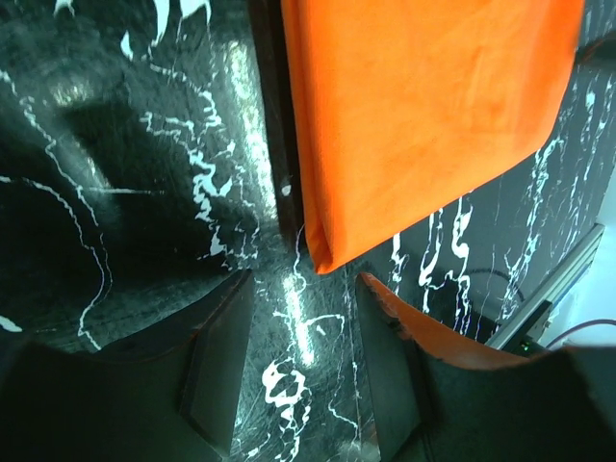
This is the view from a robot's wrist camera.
Please tell me whether point (489, 206) or point (488, 430) is farther from the camera. Format: JSON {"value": "point (489, 206)"}
Please tell me whether point (350, 122) or point (58, 315) is farther from the camera. Format: JSON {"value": "point (350, 122)"}
Please tell me whether point (283, 196) or point (239, 53) is farther from the camera. Format: JSON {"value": "point (283, 196)"}
Depth estimate for point (282, 185), please. (Unit: cm) Format: JSON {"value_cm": 15.4}
I need the actual distance from point (489, 206) to point (239, 53), not the on-screen one. (Unit: cm) Format: JSON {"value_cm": 24.2}
